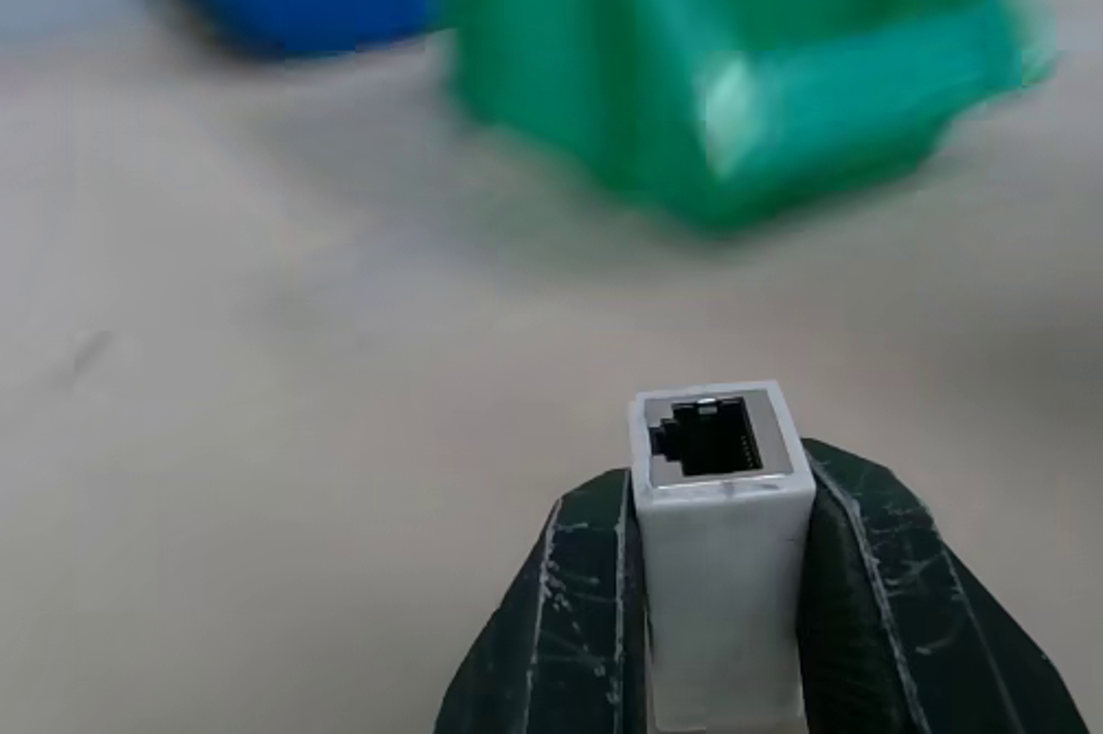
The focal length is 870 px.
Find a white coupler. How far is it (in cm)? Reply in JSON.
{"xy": [718, 546], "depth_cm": 8.5}
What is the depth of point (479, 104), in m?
0.284
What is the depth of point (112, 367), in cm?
18.6
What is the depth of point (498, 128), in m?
0.287
